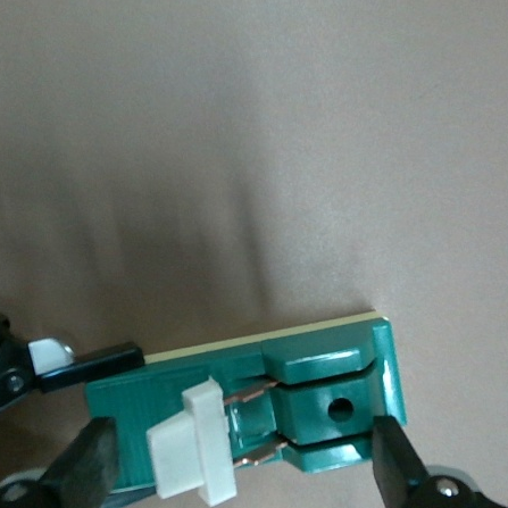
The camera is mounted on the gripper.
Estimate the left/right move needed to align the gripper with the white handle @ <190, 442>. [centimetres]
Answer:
1.5 centimetres left to line up with the white handle @ <190, 442>.
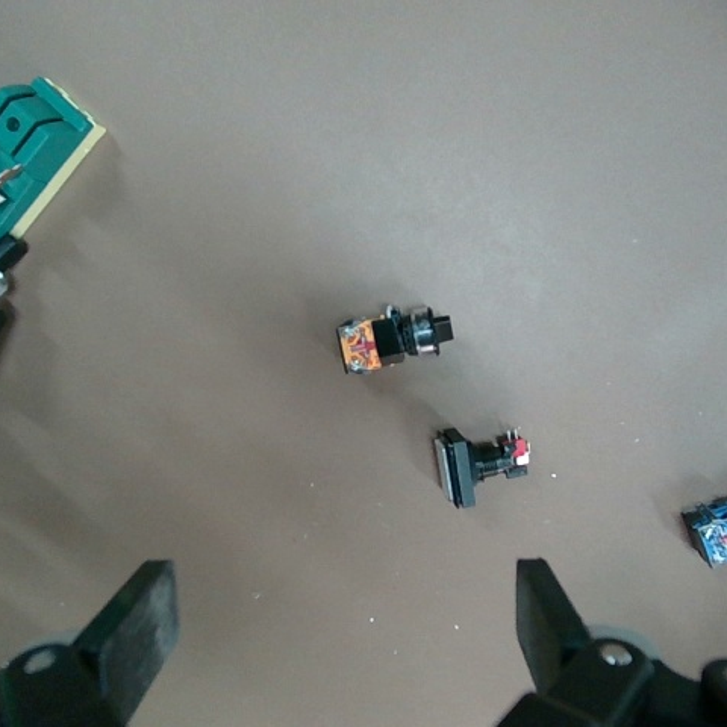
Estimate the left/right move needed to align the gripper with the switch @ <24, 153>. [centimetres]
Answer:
21.4 centimetres left to line up with the switch @ <24, 153>.
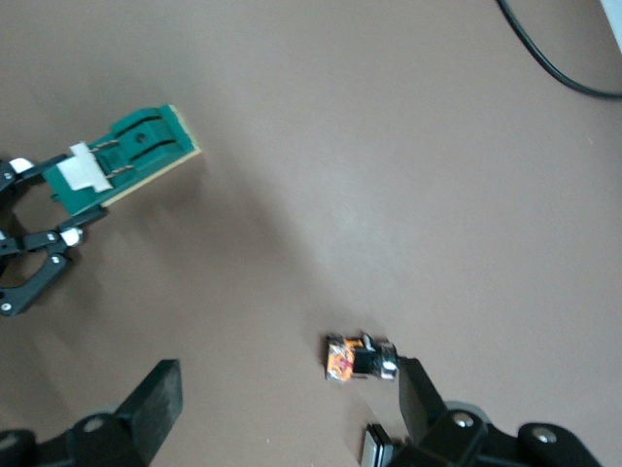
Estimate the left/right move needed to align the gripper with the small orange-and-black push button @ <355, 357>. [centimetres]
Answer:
5.1 centimetres right to line up with the small orange-and-black push button @ <355, 357>.
